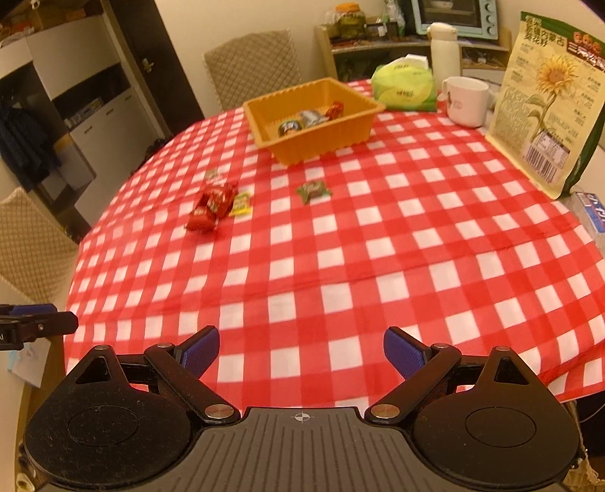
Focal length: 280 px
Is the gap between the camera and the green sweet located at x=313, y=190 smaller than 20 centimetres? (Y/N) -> N
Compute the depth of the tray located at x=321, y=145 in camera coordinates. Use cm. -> 43.3 centimetres
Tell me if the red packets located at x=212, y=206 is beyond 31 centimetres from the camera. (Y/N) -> Y
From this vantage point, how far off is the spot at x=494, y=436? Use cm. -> 4.1 centimetres
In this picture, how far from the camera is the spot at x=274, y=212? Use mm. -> 383 millimetres
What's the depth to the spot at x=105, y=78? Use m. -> 1.984 metres
